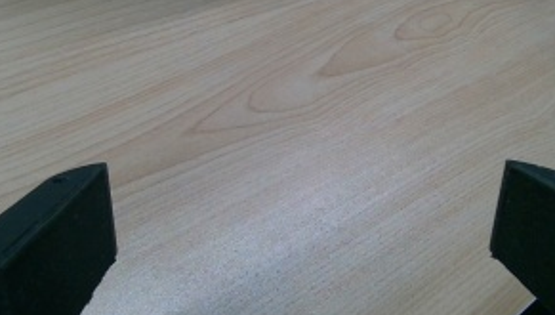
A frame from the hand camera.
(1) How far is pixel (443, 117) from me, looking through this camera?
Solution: 0.243 m
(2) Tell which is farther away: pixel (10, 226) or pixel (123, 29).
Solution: Pixel (123, 29)
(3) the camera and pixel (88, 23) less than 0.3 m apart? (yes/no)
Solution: Yes
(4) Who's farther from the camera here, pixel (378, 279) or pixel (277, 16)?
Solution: Pixel (277, 16)
